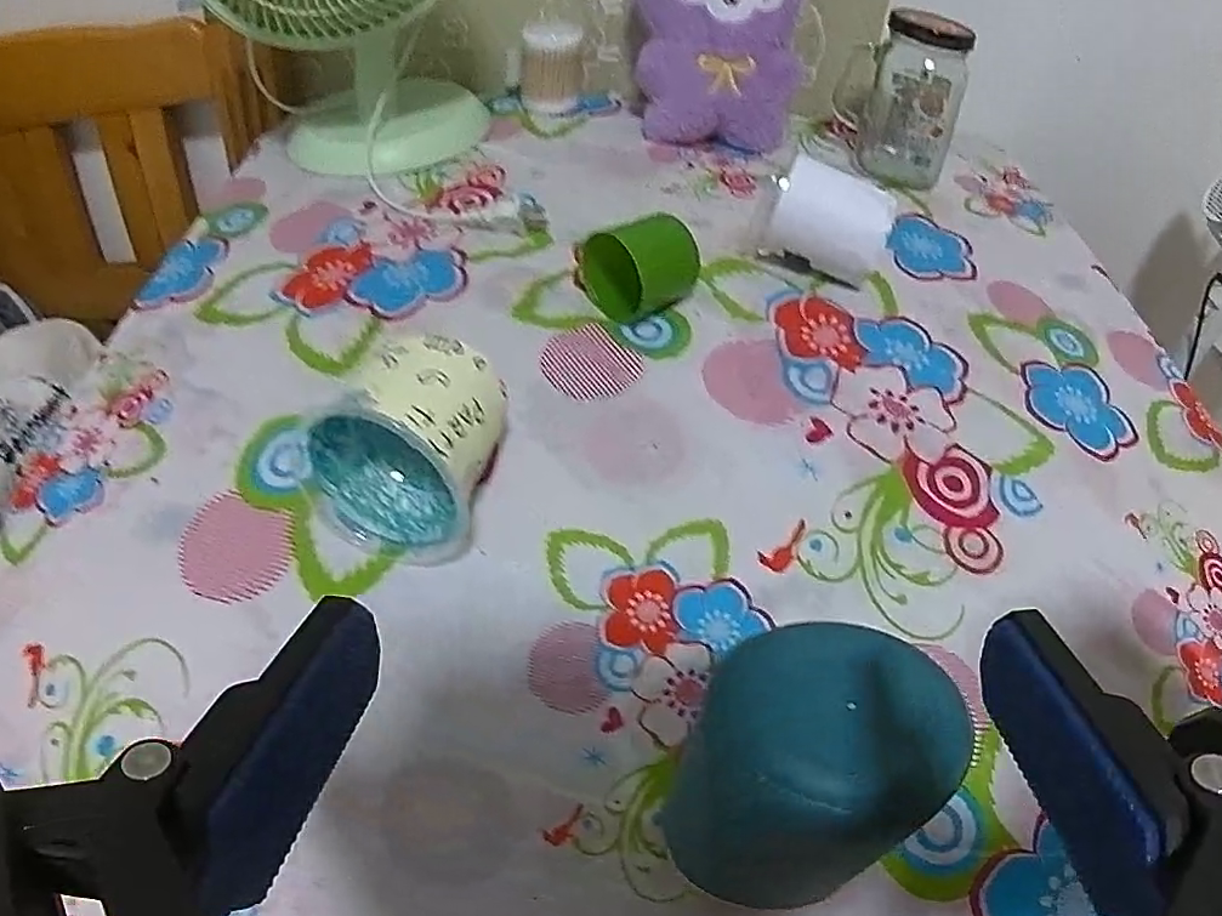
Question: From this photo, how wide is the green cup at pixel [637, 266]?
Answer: 0.050 m.

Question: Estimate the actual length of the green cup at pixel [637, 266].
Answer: 0.070 m.

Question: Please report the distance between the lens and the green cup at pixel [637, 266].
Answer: 0.380 m.

